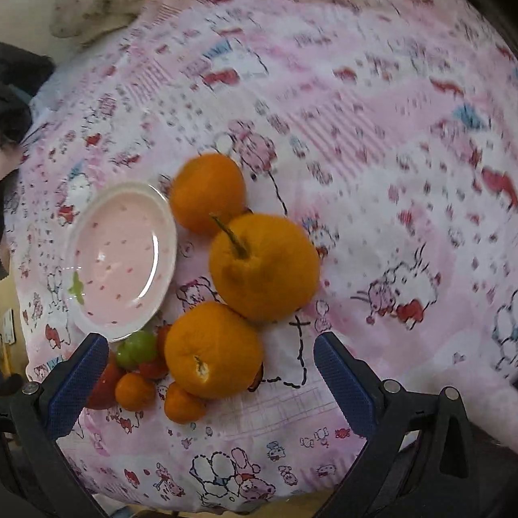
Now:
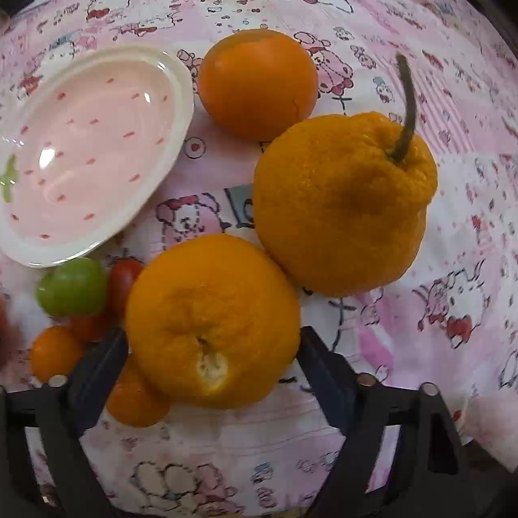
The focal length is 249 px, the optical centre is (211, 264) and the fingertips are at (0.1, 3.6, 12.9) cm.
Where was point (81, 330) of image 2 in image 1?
[146, 373]
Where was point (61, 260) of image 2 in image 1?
[128, 334]
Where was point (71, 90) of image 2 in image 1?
[100, 219]
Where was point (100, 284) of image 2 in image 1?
[153, 343]
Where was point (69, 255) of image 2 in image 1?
[132, 331]
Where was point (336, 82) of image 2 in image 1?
[264, 159]
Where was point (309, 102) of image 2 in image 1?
[242, 199]
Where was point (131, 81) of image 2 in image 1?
[137, 208]
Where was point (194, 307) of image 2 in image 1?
[190, 342]
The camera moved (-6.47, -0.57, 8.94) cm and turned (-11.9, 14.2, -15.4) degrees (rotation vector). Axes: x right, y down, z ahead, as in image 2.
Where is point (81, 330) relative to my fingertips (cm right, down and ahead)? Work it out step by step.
Match in image 1: (146, 373)
Lens distortion: too large to triangulate
Estimated depth ~ 13.8 cm
Right of the camera ~ -8.2 cm
Down from the camera ~ 4.2 cm
Offset = (right, down, depth) - fingertips = (-8.2, 4.2, 13.8) - (0.1, 3.6, 12.9) = (-8.3, 0.6, 0.9) cm
Would the fingertips close on that exact spot? no
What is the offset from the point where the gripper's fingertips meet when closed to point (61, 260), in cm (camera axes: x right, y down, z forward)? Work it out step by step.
Match in image 1: (128, 334)
Lens distortion: too large to triangulate
Estimated depth ~ 13.2 cm
Right of the camera ~ -9.1 cm
Down from the camera ~ -0.2 cm
Offset = (right, down, depth) - fingertips = (-9.1, -0.2, 13.2) - (0.1, 3.6, 12.9) = (-9.2, -3.8, 0.3) cm
Would the fingertips close on that exact spot? no
